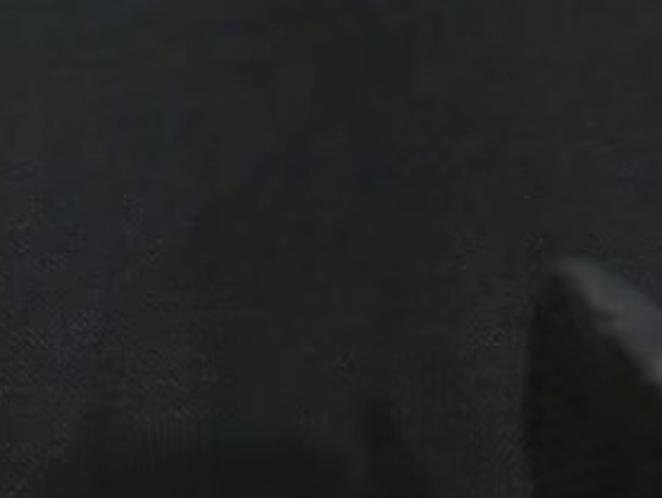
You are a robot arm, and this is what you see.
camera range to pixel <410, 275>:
28.4 centimetres
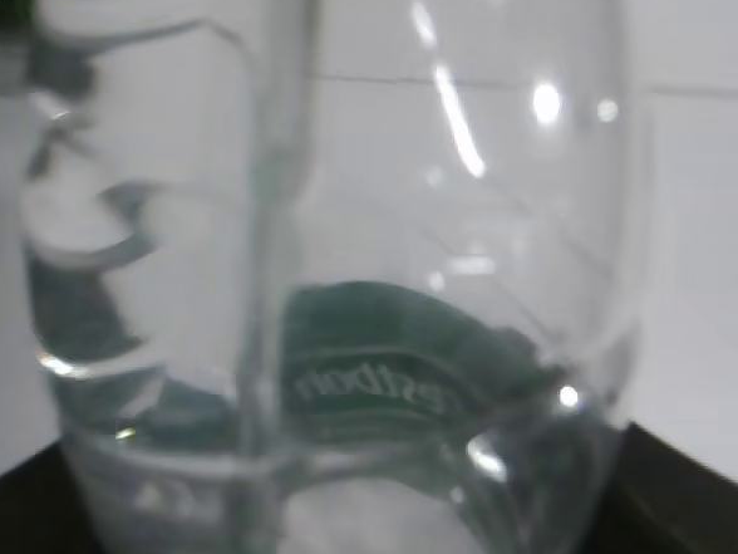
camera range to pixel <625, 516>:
6.4 centimetres
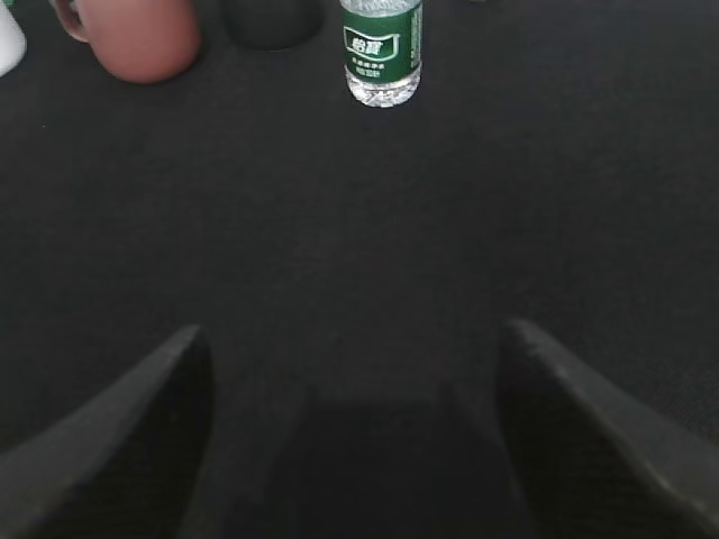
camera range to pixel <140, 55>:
39.4 centimetres
